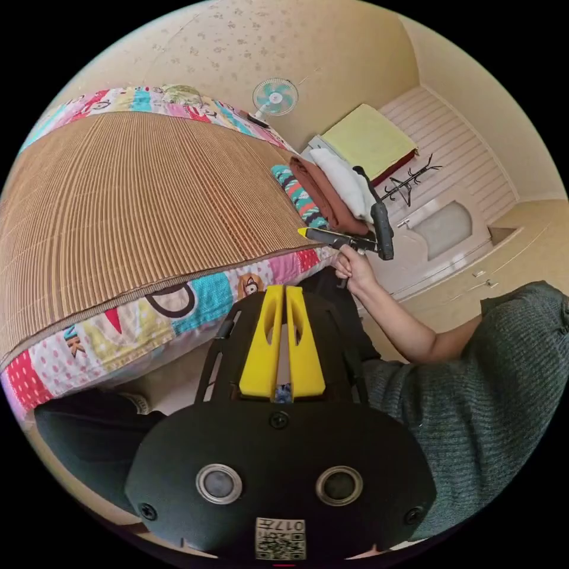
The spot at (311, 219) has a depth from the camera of 59 centimeters.
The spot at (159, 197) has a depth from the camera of 25 centimeters.
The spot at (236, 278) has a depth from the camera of 31 centimeters.
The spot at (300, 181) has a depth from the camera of 58 centimeters.
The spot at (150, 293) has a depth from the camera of 19 centimeters.
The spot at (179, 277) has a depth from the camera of 23 centimeters.
